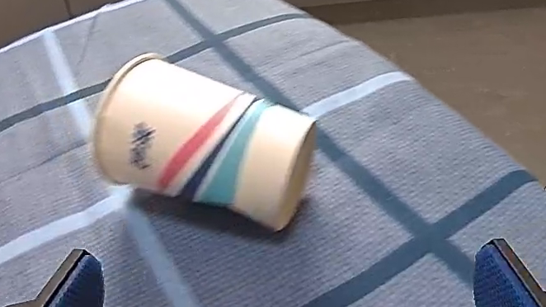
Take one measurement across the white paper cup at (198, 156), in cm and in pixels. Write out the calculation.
Actual span ~ 5.2 cm
Edges: (186, 198), (221, 83)
Apparent span = sqrt((221 - 186)**2 + (198 - 83)**2) = 120 px
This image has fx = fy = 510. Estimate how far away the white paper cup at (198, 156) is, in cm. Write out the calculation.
Depth = focal length * actual span / apparent span = 510 * 5.2 / 120 = 22.1 cm
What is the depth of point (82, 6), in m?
1.14
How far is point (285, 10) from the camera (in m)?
0.39
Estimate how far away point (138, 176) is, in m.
0.22
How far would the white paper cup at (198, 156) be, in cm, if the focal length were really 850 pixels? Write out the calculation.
Depth = focal length * actual span / apparent span = 850 * 5.2 / 120 = 36.8 cm
